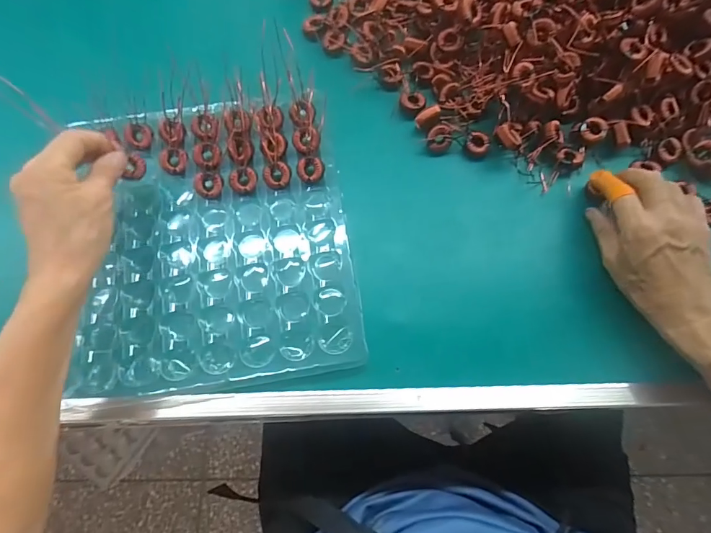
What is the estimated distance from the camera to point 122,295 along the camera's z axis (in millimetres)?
372

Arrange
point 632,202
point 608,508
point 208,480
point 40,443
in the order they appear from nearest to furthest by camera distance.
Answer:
point 40,443 → point 632,202 → point 608,508 → point 208,480

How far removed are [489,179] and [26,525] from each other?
46.0cm

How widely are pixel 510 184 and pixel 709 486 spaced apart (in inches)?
38.05

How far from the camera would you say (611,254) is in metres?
0.365

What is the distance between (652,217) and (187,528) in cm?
108.4

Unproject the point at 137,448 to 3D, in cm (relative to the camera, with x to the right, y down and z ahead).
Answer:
(-37.9, 31.7, 71.3)

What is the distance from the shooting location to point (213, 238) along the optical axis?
1.293 feet

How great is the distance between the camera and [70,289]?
0.967ft

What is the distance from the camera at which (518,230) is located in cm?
40.3

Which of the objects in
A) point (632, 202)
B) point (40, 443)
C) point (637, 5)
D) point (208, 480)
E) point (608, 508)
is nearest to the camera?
point (40, 443)

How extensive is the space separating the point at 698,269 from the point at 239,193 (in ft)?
1.307

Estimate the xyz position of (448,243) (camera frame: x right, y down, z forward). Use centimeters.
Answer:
(9.1, -2.3, 40.2)

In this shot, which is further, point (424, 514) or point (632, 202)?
point (424, 514)

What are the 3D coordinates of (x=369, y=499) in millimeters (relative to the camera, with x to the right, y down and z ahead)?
(15, 255, 448)

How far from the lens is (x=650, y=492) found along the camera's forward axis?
967mm

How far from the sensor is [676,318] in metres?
0.326

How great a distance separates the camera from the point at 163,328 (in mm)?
361

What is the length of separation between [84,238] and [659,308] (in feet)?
1.479

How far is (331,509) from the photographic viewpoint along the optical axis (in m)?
0.432

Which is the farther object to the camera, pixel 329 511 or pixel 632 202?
pixel 329 511

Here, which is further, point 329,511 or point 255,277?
point 329,511

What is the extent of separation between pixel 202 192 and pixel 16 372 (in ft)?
0.692
